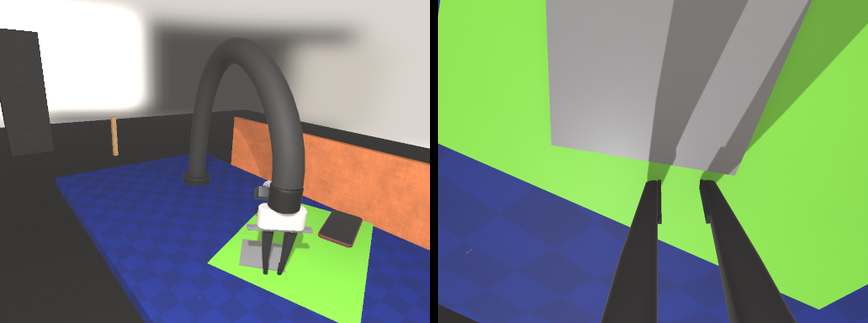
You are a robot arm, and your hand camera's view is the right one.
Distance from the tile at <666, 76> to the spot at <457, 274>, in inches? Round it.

8 in.

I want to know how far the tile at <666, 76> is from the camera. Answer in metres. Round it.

0.10 m.

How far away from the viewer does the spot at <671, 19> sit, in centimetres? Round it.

9 cm.

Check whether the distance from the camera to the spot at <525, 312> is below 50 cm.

Yep.

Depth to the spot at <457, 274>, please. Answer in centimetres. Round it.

19 cm.

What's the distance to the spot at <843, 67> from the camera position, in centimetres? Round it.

10 cm.

